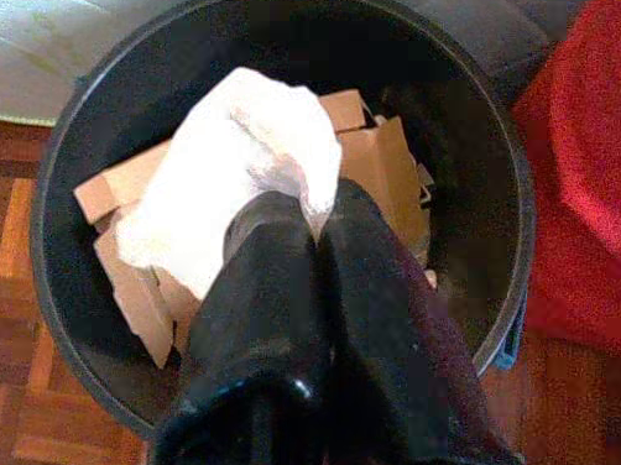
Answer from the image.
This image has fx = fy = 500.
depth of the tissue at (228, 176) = 10.6 cm
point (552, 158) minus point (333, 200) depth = 21.5 cm
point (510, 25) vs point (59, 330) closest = point (59, 330)
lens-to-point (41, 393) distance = 57.1 cm
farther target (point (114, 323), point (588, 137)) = point (114, 323)
